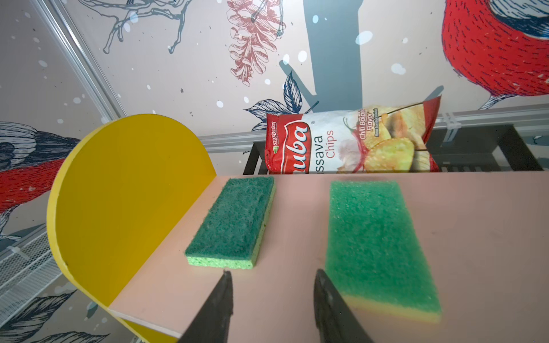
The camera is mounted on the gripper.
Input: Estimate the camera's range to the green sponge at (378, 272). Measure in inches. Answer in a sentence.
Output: The estimated depth of the green sponge at (378, 272) from the camera is 5 in.
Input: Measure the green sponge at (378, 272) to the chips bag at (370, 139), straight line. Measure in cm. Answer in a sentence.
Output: The 3D distance between the green sponge at (378, 272) and the chips bag at (370, 139) comes to 20 cm.
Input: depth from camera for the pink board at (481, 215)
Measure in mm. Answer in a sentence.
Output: Measured from the camera, the pink board at (481, 215) is 174 mm away.
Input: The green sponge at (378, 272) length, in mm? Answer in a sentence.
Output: The length of the green sponge at (378, 272) is about 115 mm.
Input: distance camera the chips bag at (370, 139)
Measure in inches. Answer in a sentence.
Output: Measured from the camera, the chips bag at (370, 139) is 11 in away.
